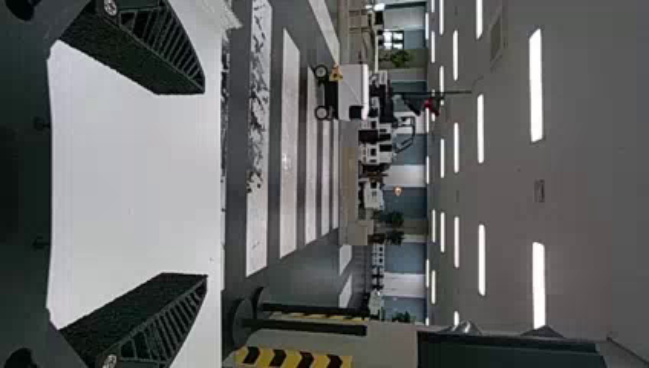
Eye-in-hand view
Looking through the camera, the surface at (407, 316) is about 1037.1cm away.
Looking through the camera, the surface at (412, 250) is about 1276.3cm away.
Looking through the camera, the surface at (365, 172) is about 1001.8cm away.
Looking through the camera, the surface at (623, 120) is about 239.5cm away.
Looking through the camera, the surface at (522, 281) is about 414.7cm away.
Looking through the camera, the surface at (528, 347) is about 136.8cm away.
